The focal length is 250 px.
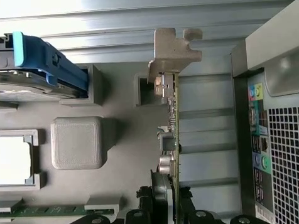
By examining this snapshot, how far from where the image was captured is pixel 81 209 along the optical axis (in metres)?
0.256

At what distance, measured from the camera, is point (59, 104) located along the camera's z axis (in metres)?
0.274

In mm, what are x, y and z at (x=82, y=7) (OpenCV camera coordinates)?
(-76, -118, 283)

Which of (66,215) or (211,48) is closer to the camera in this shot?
(66,215)

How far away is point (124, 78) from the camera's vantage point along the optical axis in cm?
27.6

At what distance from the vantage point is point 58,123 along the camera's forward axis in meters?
0.134

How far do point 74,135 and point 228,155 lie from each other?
0.199 meters

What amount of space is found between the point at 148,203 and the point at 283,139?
0.137 metres

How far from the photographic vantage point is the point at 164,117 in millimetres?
276

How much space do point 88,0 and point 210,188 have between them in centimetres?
25.3

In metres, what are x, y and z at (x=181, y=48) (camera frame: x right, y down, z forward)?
(0.017, -0.033, 0.129)

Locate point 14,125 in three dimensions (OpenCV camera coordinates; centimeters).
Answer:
(-14.9, 1.5, 27.2)

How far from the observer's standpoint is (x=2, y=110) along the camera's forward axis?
0.271 meters

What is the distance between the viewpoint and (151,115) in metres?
0.276

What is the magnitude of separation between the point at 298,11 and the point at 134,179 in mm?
213

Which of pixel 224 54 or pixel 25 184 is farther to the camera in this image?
pixel 224 54

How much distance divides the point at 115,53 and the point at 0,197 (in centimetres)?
20.4

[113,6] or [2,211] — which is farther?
[113,6]

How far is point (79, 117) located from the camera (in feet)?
0.447

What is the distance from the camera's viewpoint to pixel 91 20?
11.14 inches

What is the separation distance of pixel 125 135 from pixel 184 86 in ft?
0.283
